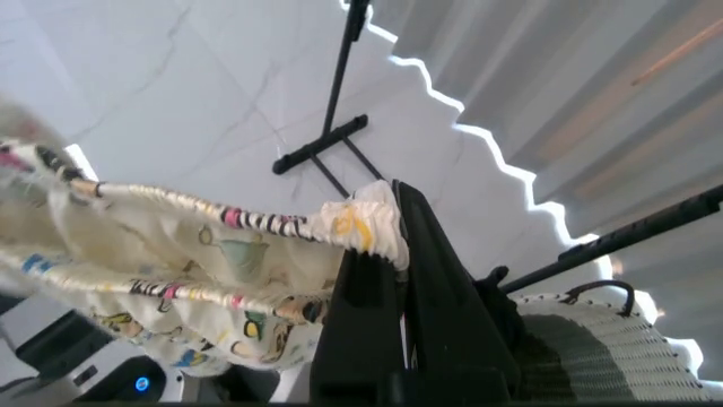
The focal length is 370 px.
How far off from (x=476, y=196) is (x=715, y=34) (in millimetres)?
736

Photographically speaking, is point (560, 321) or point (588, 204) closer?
point (560, 321)

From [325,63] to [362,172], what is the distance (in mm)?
502

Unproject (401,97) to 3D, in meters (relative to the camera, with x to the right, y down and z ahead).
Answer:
(0.180, -0.428, 1.461)

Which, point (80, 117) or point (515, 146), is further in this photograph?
point (515, 146)

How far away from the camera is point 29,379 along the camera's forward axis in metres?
0.458

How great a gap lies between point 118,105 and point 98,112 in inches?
2.30

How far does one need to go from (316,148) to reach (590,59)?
859mm

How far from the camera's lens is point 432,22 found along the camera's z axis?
138.2 cm

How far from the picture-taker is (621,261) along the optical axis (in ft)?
4.217

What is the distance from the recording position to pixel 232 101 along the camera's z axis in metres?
1.272

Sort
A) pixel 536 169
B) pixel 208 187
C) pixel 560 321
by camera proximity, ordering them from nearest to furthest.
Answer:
pixel 560 321 → pixel 208 187 → pixel 536 169

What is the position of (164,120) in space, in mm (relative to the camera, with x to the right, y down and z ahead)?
(-625, -274, 1180)

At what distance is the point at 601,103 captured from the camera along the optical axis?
1065 millimetres

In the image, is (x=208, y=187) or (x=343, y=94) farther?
(x=343, y=94)

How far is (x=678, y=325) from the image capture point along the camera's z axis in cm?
123.7

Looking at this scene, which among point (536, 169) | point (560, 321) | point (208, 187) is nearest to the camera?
point (560, 321)

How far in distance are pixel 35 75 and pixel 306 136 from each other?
2.853 feet

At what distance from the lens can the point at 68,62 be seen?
1191mm

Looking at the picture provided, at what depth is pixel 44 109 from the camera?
1.103 meters

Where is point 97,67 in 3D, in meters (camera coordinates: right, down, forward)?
(-0.865, -0.460, 1.208)

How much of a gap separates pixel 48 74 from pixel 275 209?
33.60 inches

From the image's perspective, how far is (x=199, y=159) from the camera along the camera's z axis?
3.776 feet
